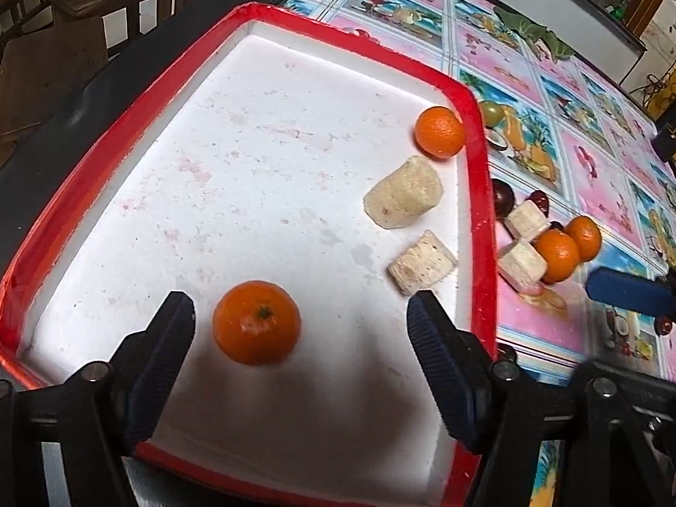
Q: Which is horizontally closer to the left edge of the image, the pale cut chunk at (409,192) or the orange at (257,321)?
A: the orange
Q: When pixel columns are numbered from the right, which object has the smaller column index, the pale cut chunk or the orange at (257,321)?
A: the pale cut chunk
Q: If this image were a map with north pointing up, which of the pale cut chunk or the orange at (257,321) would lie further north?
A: the pale cut chunk
